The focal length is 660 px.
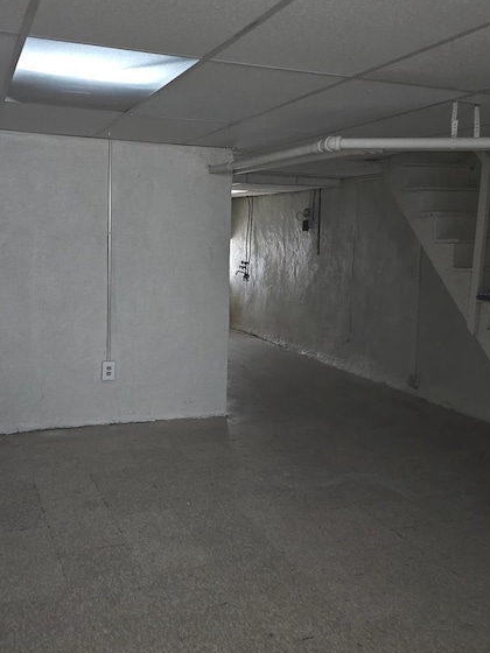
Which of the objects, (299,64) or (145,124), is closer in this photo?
(299,64)

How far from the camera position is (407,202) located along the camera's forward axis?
516 centimetres

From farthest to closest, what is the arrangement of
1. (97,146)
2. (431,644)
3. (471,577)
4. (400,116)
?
1. (97,146)
2. (400,116)
3. (471,577)
4. (431,644)

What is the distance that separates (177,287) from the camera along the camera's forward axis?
17.1 ft

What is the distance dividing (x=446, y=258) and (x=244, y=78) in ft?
8.03

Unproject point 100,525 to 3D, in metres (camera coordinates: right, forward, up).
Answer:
(-0.74, 3.33, -1.02)

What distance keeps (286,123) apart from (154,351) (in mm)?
2106

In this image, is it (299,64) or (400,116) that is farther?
(400,116)

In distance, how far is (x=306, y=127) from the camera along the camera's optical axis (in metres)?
4.14

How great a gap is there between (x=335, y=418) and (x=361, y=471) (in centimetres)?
129

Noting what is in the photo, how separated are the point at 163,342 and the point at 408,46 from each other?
3.29 m

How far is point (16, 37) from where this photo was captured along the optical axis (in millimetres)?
2406

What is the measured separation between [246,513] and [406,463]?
140cm

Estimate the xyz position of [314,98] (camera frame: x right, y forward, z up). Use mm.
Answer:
(344, 3275, 1131)

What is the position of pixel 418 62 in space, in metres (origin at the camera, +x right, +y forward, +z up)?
(0.68, 2.58, 1.03)

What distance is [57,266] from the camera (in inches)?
190

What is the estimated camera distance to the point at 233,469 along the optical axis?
418 cm

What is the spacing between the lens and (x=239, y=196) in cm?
1001

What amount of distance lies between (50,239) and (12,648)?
10.2ft

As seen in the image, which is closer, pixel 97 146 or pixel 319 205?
pixel 97 146

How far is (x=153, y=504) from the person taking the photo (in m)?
3.61

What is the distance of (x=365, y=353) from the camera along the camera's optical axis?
281 inches

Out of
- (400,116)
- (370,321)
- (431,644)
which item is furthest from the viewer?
(370,321)
